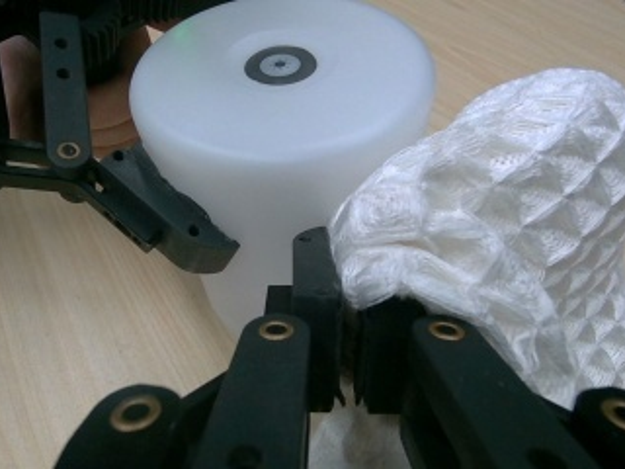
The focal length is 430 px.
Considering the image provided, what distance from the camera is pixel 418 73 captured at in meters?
0.106

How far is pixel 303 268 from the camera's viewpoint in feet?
0.269

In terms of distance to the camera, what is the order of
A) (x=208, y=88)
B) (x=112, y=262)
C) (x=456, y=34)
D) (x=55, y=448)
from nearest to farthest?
(x=208, y=88) → (x=55, y=448) → (x=112, y=262) → (x=456, y=34)

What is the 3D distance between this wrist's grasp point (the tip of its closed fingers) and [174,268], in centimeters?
13.0

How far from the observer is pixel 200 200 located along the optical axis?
4.01 inches

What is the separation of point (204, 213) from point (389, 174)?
47 mm

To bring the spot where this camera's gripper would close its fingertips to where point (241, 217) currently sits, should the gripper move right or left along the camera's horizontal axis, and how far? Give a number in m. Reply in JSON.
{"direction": "left", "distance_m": 0.022}

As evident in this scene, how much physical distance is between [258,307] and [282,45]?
0.075 metres

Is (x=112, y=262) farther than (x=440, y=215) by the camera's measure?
Yes

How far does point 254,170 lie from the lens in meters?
0.091

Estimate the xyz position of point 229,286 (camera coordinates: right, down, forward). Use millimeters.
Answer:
(-24, 15, 120)

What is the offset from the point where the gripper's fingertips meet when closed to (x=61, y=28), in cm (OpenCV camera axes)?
(-7.5, -6.4, 0.3)

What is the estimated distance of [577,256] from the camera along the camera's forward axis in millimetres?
92

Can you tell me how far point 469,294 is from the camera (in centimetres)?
7.9

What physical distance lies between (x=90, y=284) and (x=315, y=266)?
173 millimetres

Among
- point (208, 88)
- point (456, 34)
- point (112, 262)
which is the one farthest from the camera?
point (456, 34)

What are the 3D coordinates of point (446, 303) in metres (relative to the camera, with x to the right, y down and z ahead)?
(0.024, 0.012, 0.077)

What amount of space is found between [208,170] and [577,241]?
0.080 m

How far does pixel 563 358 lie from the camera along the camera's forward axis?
0.288 feet

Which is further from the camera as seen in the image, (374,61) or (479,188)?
(374,61)

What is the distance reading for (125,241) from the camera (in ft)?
0.752

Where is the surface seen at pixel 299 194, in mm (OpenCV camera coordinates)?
(-3, -9, 96)

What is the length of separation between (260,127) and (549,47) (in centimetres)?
33.5

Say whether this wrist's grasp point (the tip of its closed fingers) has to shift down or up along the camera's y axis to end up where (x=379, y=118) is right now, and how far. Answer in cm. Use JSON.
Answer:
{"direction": "up", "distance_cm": 3.3}

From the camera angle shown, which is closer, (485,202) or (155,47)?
(485,202)

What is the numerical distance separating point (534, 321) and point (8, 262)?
9.74 inches

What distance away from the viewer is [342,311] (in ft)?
0.268
